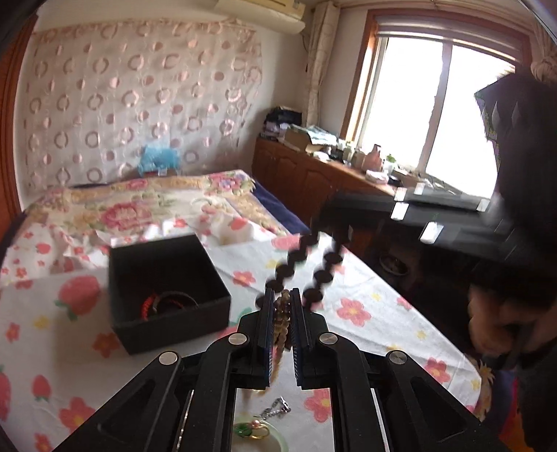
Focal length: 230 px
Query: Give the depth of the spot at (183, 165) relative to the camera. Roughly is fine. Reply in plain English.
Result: Maybe 1.9 metres.
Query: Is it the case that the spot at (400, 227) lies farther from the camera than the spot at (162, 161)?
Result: nope
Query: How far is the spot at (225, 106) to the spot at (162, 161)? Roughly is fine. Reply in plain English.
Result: roughly 0.8 metres
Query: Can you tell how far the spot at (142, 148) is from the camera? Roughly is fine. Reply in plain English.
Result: I'd say 1.6 metres.
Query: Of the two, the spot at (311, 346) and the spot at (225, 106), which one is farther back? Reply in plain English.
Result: The farther one is the spot at (225, 106).
